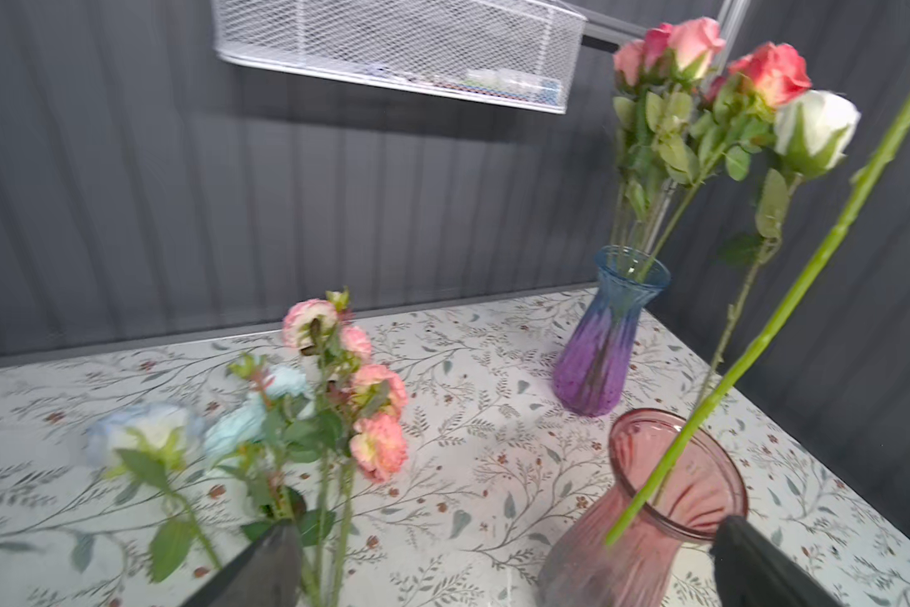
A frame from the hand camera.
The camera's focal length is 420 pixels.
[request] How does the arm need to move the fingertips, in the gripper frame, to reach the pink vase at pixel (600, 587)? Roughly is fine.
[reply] Right 75 millimetres, down 244 millimetres, forward 136 millimetres.
